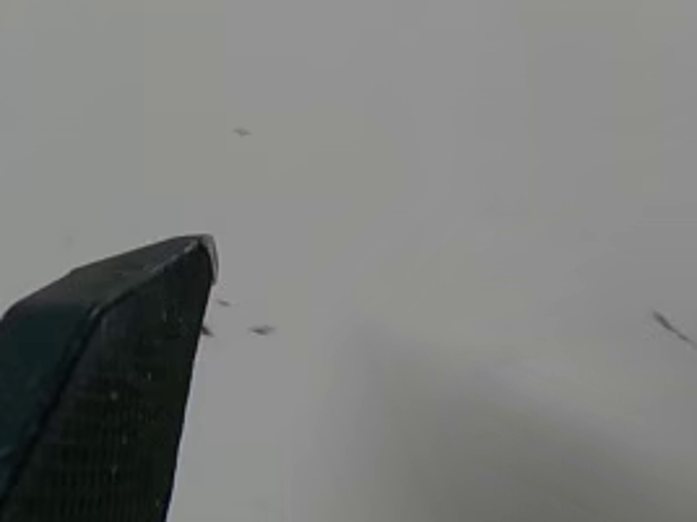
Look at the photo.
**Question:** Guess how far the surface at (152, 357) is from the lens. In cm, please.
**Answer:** Approximately 9 cm.

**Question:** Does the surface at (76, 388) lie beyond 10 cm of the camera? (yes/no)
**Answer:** No.

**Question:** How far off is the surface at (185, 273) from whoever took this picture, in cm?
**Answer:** Approximately 10 cm.

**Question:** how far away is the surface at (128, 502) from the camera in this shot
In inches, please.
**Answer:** Approximately 3 in.

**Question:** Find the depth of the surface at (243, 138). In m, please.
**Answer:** Approximately 0.19 m.

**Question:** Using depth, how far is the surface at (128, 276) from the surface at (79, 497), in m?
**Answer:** Approximately 0.02 m.

